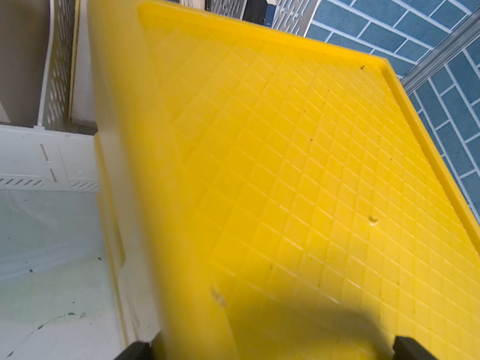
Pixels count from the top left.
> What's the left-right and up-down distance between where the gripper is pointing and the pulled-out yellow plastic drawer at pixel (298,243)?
Right by 0.010 meters, up by 0.032 meters.
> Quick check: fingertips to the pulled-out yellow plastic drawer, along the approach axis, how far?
~0.014 meters.
